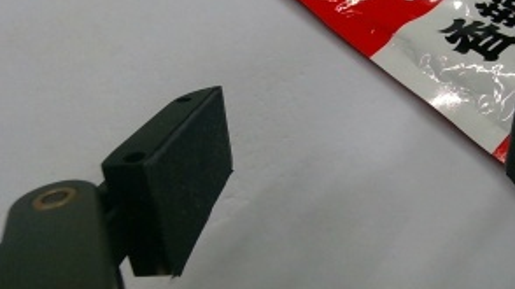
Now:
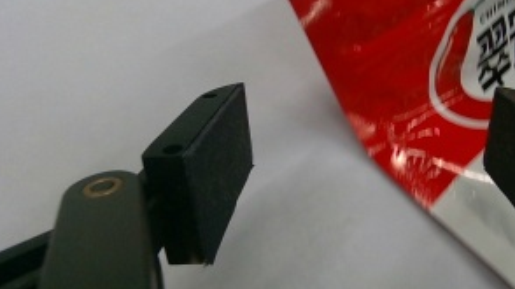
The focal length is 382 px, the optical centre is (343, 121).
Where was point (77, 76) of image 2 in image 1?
out of view
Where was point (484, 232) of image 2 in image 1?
[417, 75]
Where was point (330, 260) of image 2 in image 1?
[287, 100]
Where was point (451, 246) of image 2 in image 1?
[390, 89]
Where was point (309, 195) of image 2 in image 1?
[272, 56]
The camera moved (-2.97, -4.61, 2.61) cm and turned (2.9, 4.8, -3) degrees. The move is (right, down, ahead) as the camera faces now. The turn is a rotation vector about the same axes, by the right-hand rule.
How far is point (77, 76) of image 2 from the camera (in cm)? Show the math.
In image 1: out of view, so can't triangulate
Estimated depth ≈ 14.3 cm
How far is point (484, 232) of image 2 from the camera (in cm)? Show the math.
In image 1: (417, 75)
Lens distortion: small
With the camera's turn undone = (417, 75) rotated by (-2.9, -4.8, 3) degrees = (386, 98)
Disparity in y = 98 − 232 = -134 px
Pixels from centre = 98 − 121 = -23 px
Depth = (focal length × move down − pixels from centre × move ahead) ÷ disparity = (382 × (-4.61) − (-23) × 2.61) ÷ (-134) = (-1761.02 − (-60.03)) ÷ (-134) = -1700.99 ÷ (-134) = 12.7 cm
